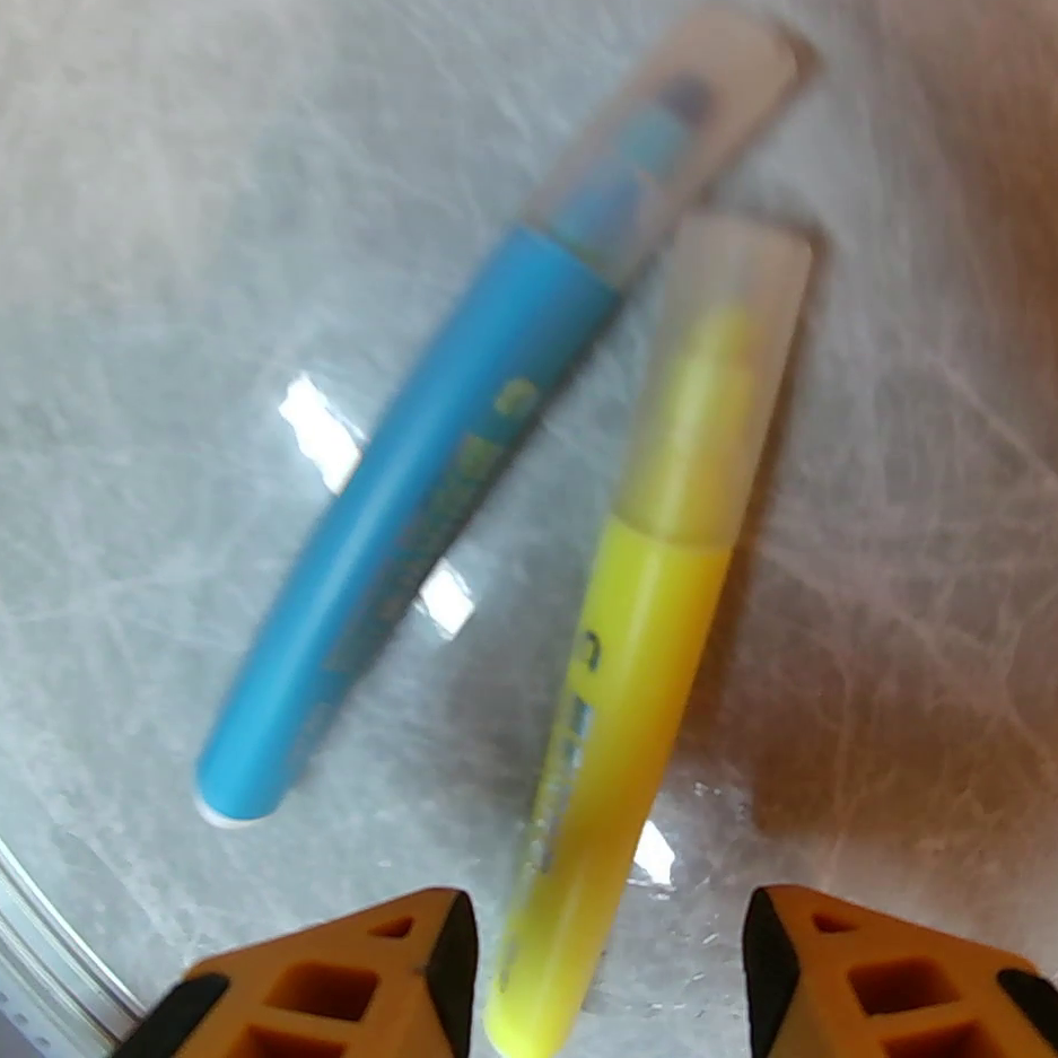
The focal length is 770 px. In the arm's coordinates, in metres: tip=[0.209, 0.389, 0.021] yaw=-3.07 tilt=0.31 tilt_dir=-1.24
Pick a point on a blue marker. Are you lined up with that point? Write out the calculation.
Blue marker: pixel (551, 285)
Where the gripper would land: (609, 870)
Gap right in the image ~ -0.006 m
Gap up in the image ~ 0.076 m
Image right, in the arm's axes = (cos(yaw), sin(yaw)) = (cos(-3.07), sin(-3.07)) = (-0.997, -0.072)
Image up, in the arm's axes = (-sin(yaw), cos(yaw)) = (0.072, -0.997)
Move = gap right * image right + gap up * image up = -0.006 * (-0.997, -0.072) + 0.076 * (0.072, -0.997) = (0.011, -0.075) m
Target = tip + move = (0.209, 0.389) + (0.011, -0.075) = (0.220, 0.314) m
Length of the move = sqrt(0.011**2 + (-0.075)**2) = 0.076 m
Lined up (within 0.02 m)? 0.076 >= 0.02, so no
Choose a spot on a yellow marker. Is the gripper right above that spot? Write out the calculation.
Yellow marker: pixel (736, 277)
Where the gripper would land: (609, 870)
Gap right in the image ~ 0.016 m
Gap up in the image ~ 0.077 m
Image right, in the arm's axes = (cos(yaw), sin(yaw)) = (cos(-3.07), sin(-3.07)) = (-0.997, -0.072)
Image up, in the arm's axes = (-sin(yaw), cos(yaw)) = (0.072, -0.997)
Move = gap right * image right + gap up * image up = 0.016 * (-0.997, -0.072) + 0.077 * (0.072, -0.997) = (-0.010, -0.078) m
Target = tip + move = (0.209, 0.389) + (-0.010, -0.078) = (0.199, 0.311) m
Length of the move = sqrt((-0.010)**2 + (-0.078)**2) = 0.079 m
Lined up (within 0.02 m)? 0.079 >= 0.02, so no
